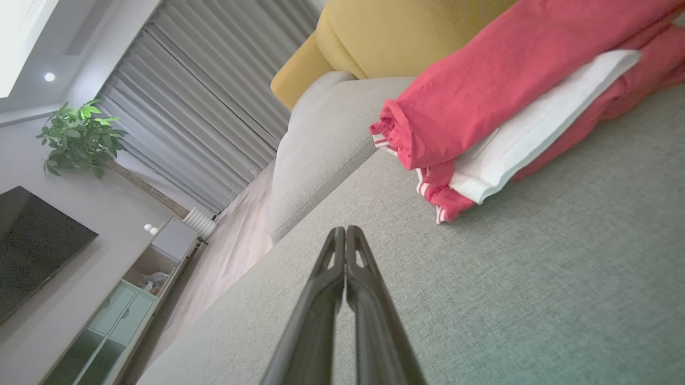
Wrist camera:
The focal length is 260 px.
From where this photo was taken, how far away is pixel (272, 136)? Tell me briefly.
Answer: 3.58 metres or so.
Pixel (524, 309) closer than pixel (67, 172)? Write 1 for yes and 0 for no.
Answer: 1
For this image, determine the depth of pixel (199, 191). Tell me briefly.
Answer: It's about 3.81 metres away.
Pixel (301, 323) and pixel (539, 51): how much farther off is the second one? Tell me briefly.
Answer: That's about 0.12 metres.
